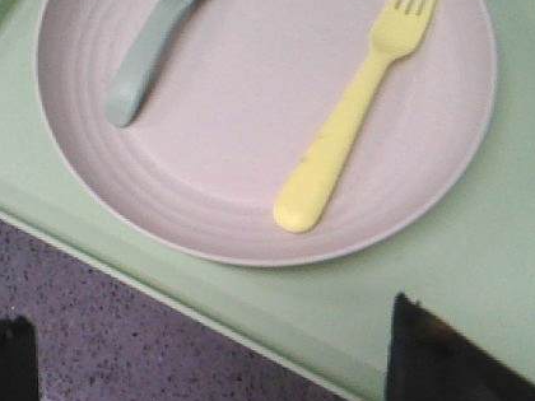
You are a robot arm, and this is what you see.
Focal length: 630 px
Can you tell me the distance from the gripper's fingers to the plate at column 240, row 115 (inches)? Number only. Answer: 8.8
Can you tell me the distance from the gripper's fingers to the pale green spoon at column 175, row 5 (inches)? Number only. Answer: 10.6
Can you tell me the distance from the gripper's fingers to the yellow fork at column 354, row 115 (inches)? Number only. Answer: 8.7
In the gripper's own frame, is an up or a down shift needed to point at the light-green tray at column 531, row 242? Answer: down
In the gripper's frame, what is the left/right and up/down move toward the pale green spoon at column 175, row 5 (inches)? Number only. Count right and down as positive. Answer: -0.7, -1.7
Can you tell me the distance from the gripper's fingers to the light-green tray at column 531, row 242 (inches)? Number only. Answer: 9.4
